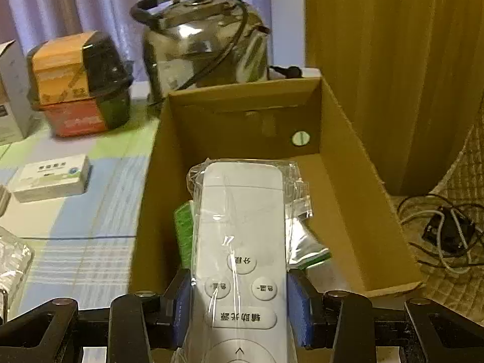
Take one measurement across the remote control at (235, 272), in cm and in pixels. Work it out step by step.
Actual size ≈ 3.4 cm
Endpoints: (193, 272), (285, 272)
Size in the image = 285 - 193 = 92 px
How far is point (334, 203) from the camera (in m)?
0.490
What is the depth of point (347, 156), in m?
0.417
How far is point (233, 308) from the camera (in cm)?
12.8
